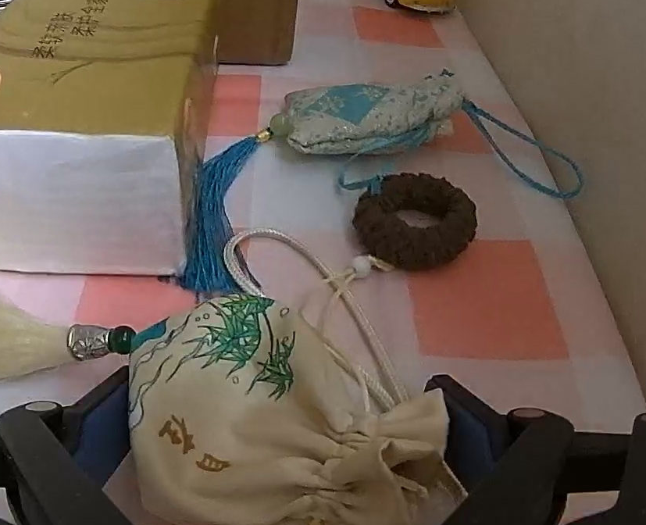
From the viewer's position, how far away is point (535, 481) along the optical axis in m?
0.07

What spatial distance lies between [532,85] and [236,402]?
25.1 centimetres

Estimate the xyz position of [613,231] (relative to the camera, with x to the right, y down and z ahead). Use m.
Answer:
(0.121, -0.012, 0.221)

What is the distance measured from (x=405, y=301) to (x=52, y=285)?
121mm

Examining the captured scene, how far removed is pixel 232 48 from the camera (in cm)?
28.8

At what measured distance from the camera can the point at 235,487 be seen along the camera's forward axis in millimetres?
111

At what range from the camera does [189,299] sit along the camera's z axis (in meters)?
0.19

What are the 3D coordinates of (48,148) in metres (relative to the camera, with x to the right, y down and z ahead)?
(-0.077, -0.032, 0.150)

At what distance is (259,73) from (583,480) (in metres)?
0.26

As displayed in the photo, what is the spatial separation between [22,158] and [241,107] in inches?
5.28

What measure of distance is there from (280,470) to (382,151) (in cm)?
15.8

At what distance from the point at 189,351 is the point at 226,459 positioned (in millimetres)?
26

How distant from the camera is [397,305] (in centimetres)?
19.5

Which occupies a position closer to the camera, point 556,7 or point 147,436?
point 147,436

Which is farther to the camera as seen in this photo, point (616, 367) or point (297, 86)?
point (297, 86)

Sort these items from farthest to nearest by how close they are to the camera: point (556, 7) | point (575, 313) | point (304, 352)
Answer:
point (556, 7), point (575, 313), point (304, 352)

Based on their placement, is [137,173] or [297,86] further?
[297,86]

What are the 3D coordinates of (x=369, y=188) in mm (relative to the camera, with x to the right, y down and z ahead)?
(17, -27, 214)

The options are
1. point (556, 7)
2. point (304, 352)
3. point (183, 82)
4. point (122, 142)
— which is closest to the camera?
point (304, 352)

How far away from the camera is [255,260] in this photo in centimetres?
20.2

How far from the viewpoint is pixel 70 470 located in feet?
0.23

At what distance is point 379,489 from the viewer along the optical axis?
10.8 centimetres

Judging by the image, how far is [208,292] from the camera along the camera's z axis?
18.9 centimetres
